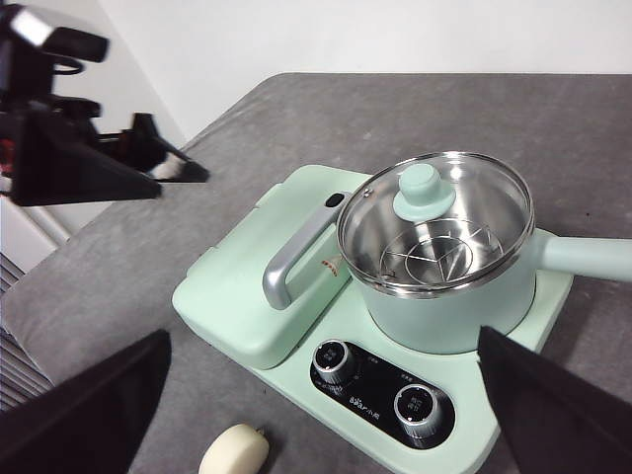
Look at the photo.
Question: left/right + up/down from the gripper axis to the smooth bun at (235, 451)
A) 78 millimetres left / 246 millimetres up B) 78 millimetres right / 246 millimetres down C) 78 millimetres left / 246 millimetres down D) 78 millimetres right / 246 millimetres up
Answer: C)

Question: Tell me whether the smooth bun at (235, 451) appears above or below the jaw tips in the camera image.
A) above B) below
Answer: B)

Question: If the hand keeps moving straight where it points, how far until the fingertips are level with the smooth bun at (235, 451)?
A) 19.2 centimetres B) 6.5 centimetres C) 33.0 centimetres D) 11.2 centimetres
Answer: A)

